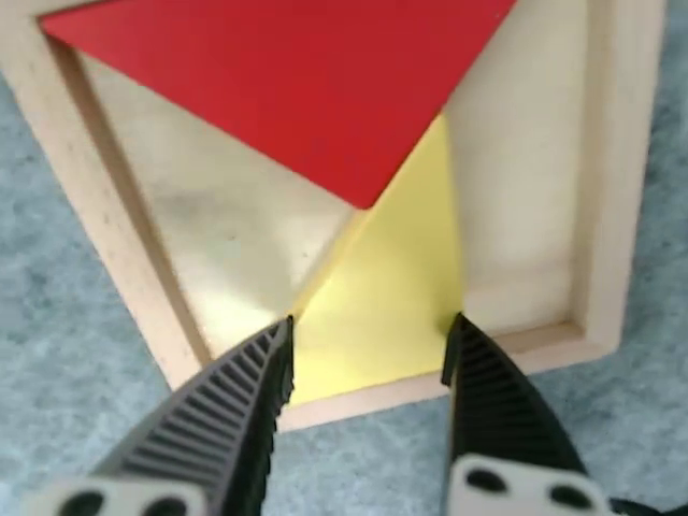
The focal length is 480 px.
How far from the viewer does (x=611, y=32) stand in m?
0.095

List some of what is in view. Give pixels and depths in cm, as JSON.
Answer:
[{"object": "red triangle", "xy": [311, 86], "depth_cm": 9.5}, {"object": "tray", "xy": [106, 215], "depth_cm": 10.4}, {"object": "yellow triangle", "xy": [387, 301], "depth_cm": 12.3}]

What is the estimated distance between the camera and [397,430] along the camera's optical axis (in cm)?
15.3

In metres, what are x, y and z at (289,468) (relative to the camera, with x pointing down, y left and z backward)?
(0.068, 0.018, -0.158)

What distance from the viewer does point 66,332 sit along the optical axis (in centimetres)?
12.1

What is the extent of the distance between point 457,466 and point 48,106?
0.314 ft

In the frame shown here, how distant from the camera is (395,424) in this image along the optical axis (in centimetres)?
15.1

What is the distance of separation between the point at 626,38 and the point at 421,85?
0.134 feet

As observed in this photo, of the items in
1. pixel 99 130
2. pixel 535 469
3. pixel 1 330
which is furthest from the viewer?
pixel 1 330

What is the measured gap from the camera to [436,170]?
106 millimetres

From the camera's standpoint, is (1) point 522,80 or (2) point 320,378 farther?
(2) point 320,378

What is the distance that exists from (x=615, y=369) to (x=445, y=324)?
0.060m

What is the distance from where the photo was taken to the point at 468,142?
0.109m

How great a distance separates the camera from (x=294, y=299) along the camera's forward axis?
0.124m

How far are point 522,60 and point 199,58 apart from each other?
6.4 centimetres

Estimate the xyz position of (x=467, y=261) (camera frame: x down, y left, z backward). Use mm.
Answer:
(1, -32, -126)

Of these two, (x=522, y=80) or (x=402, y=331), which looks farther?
(x=402, y=331)

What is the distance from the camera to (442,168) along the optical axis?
10.5cm
